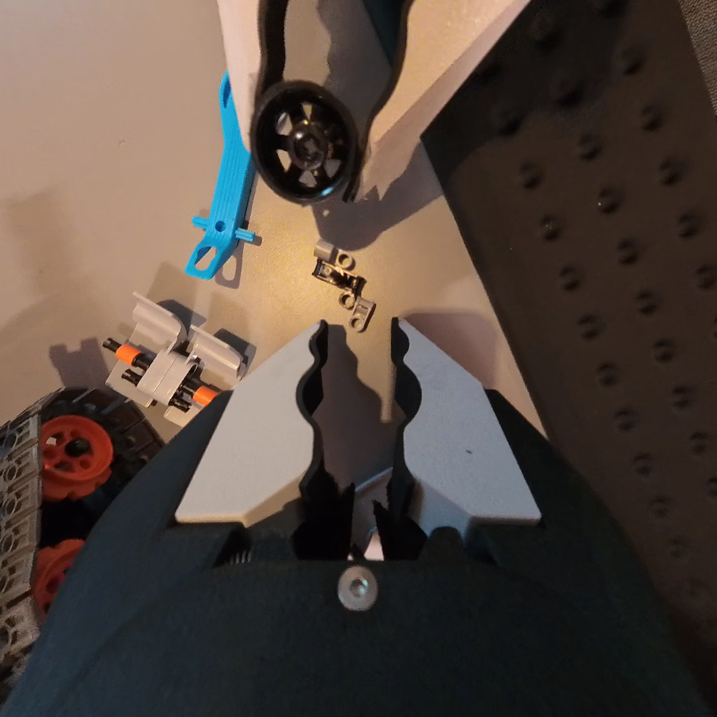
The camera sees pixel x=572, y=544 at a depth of 58 millimetres.
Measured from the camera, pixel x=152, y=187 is 153 millimetres away.
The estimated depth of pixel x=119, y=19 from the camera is 143 millimetres.
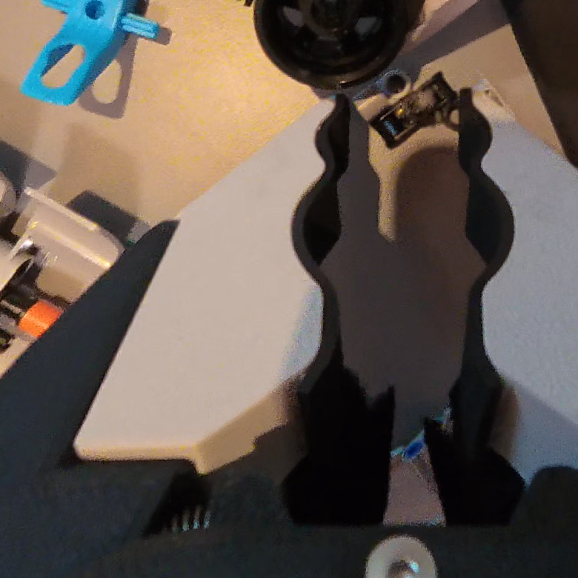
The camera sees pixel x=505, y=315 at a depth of 76 millimetres.
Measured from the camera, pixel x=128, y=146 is 162 millimetres away.
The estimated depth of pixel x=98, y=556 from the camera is 65 millimetres.
